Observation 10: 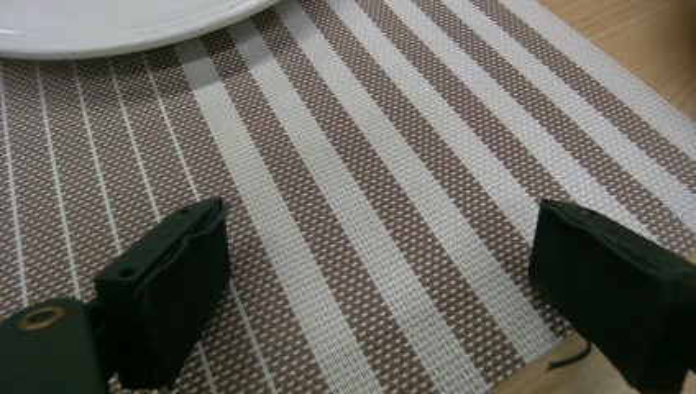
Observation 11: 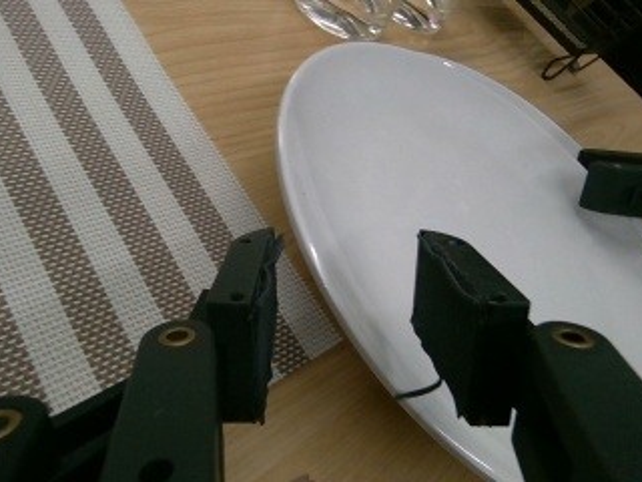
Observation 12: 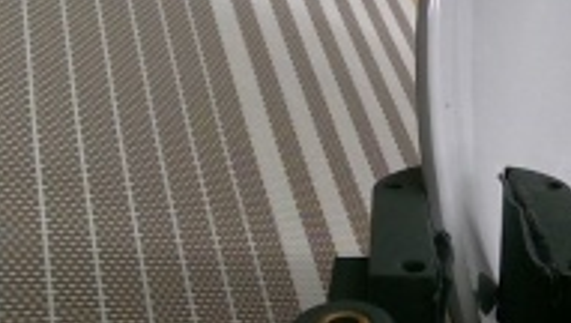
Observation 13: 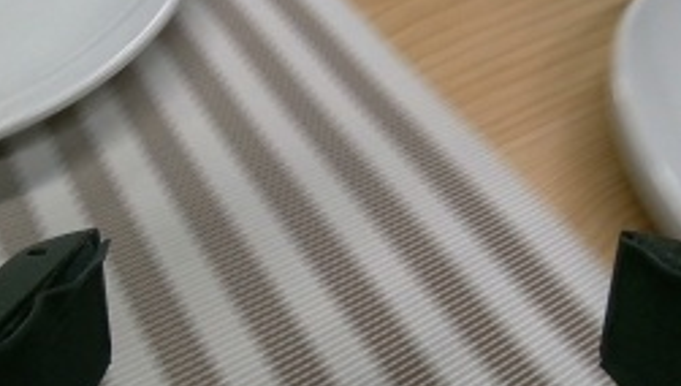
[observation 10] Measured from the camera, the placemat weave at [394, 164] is 11.6 cm away.
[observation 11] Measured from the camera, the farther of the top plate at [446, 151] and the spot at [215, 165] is the top plate at [446, 151].
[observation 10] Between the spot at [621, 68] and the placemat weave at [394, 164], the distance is 10.1 cm.
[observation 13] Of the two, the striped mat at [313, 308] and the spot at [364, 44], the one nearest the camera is the striped mat at [313, 308].
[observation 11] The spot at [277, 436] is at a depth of 12.4 cm.
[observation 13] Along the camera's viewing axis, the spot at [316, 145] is 18.0 cm out.
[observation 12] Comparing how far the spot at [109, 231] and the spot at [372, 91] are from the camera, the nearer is the spot at [109, 231].
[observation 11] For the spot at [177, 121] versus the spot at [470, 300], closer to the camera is the spot at [470, 300].
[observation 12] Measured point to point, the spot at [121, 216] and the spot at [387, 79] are 17.3 cm apart.
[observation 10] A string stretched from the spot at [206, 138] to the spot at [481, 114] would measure 9.7 cm.
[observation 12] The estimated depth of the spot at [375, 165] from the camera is 28.5 cm.
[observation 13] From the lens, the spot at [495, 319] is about 15.1 cm away.
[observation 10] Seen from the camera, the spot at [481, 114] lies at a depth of 12.6 cm.
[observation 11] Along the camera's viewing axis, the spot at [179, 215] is 14.7 cm out.
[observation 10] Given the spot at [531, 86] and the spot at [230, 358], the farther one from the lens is the spot at [531, 86].
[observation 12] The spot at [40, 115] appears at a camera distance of 22.0 cm.
